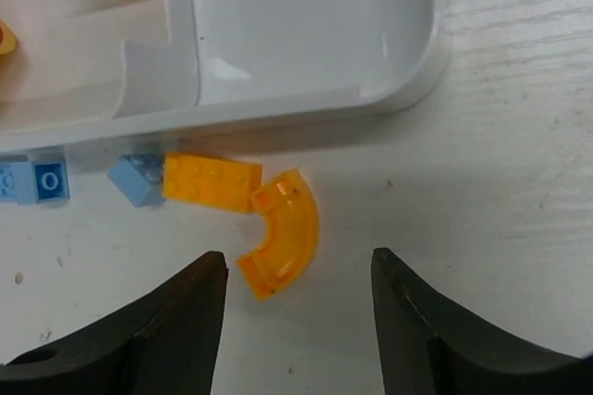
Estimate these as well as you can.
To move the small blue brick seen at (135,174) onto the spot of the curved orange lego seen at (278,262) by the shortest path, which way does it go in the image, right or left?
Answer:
right
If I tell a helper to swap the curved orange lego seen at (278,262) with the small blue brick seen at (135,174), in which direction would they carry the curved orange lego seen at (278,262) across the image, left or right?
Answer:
left
